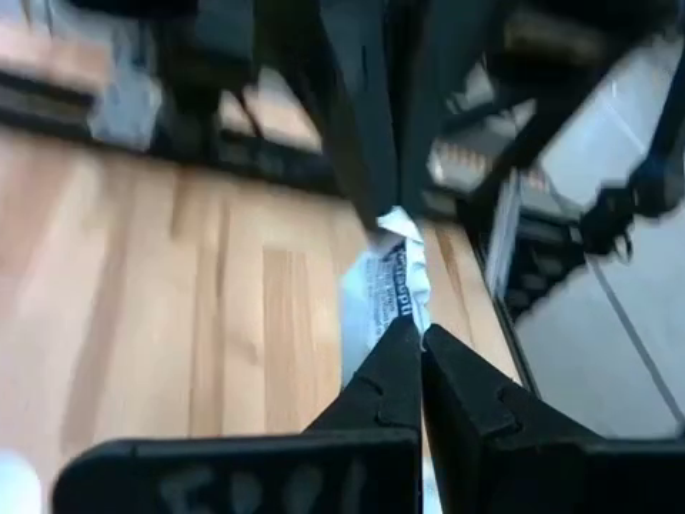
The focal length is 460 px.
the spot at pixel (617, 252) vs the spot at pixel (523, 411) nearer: The spot at pixel (523, 411)
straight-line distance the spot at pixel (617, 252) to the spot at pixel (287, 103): 0.555m
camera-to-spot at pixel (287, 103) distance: 0.623m
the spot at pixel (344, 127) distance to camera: 0.121m
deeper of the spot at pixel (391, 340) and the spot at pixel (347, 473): The spot at pixel (391, 340)
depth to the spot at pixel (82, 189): 0.429m
